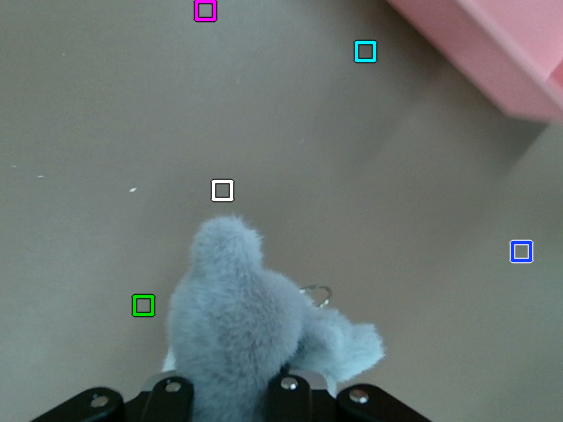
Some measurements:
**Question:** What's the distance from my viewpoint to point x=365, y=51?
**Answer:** 15.1 in or so.

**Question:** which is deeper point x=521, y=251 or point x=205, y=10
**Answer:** Point x=521, y=251 is deeper.

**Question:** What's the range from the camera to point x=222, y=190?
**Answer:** I'd estimate 15.8 in.

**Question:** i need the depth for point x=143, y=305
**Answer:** Roughly 16.5 in from the viewpoint.

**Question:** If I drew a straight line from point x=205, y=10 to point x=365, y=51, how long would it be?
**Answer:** The distance is about 6.0 in.

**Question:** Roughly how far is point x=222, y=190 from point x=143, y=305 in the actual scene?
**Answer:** I'd say 5.7 in.

